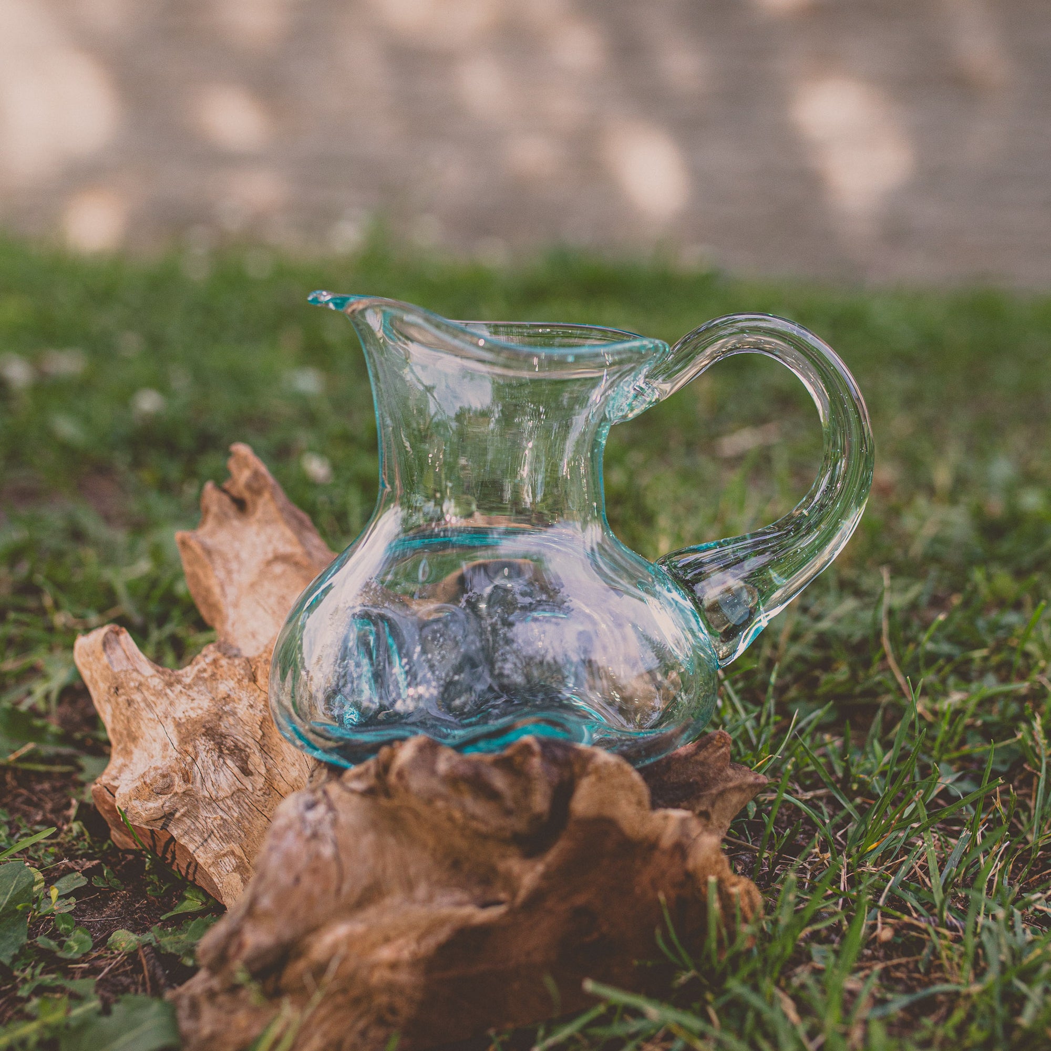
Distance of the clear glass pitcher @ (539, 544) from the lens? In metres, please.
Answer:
0.481 m
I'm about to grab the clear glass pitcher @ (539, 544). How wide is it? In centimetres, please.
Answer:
22.0 cm
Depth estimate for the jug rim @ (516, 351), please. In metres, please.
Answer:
0.444 m
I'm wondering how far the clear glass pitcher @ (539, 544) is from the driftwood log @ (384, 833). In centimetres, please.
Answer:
11.1 cm
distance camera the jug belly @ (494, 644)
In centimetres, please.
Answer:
46.4 cm
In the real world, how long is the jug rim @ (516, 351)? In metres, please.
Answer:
0.116 m
